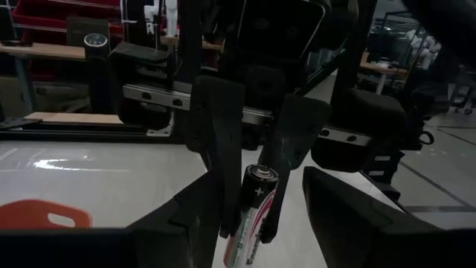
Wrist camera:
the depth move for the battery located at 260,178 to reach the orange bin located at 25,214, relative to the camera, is farther
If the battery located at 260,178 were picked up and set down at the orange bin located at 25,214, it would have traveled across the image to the left.
